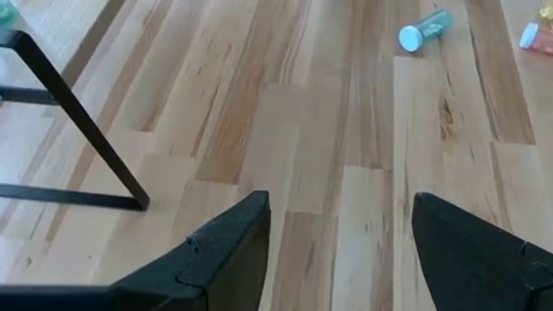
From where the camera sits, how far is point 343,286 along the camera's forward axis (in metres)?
0.28

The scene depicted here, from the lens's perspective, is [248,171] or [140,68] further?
[140,68]

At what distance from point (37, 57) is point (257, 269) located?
16.7 centimetres

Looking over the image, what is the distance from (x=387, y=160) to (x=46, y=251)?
27.9 cm

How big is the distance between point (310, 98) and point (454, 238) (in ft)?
1.00

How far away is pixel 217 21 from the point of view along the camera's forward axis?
0.45 m

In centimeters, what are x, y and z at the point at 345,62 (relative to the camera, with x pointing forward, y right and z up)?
(40.0, 7.2, 9.7)

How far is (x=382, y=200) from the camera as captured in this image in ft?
1.03

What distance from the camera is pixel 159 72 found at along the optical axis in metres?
0.41

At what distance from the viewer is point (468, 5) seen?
0.44 meters

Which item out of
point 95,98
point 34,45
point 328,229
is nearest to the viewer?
point 34,45

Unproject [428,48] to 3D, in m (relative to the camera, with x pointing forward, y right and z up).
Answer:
(0.403, 0.164, 0.115)

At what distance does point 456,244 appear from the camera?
0.08m

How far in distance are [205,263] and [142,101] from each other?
35.0cm

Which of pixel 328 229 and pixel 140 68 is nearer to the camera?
pixel 328 229

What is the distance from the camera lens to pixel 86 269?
0.30 metres

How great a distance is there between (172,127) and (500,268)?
33.6cm

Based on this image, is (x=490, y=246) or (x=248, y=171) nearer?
(x=490, y=246)

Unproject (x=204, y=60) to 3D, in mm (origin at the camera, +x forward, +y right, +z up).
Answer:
(414, -74, 99)

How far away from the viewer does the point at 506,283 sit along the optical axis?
2.49 inches

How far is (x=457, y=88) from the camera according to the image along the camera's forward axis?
0.37 m

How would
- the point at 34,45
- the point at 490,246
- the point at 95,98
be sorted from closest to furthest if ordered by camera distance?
the point at 490,246 → the point at 34,45 → the point at 95,98

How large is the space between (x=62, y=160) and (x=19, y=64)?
16.0 cm
